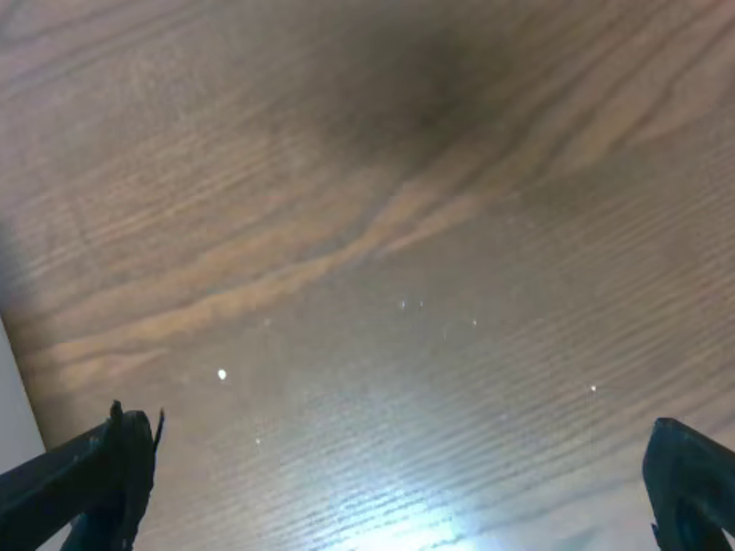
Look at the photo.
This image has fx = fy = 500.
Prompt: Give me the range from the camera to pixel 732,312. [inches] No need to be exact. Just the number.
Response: 10

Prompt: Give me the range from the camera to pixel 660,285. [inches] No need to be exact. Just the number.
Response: 10

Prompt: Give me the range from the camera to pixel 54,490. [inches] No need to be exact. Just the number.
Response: 3

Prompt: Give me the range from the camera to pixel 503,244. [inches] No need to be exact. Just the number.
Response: 11

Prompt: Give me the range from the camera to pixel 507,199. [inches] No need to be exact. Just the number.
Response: 11

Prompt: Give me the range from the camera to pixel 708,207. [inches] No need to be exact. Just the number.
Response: 10

